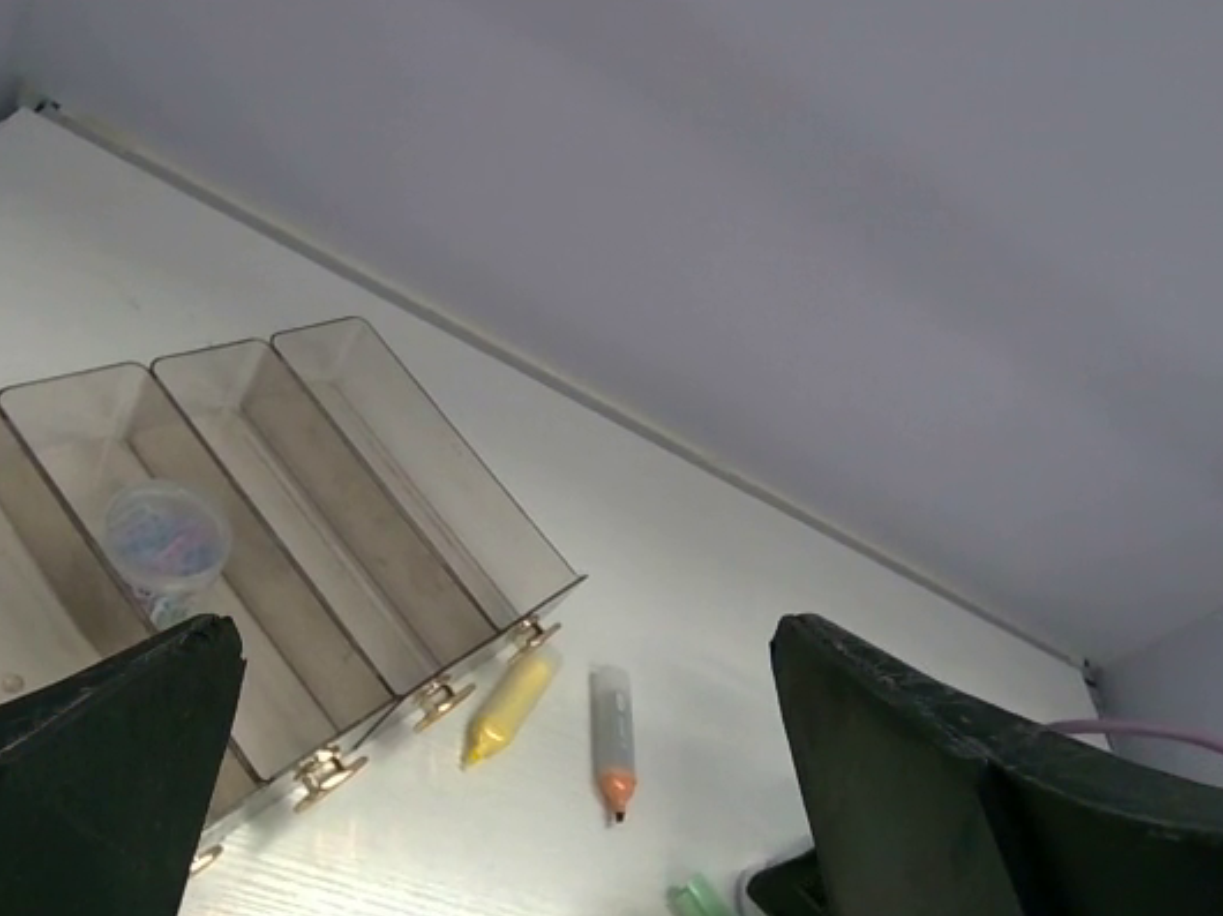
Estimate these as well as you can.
* **the small round tub grip opening:** 5.7 cm
* **the small round tub z-depth:** 42.4 cm
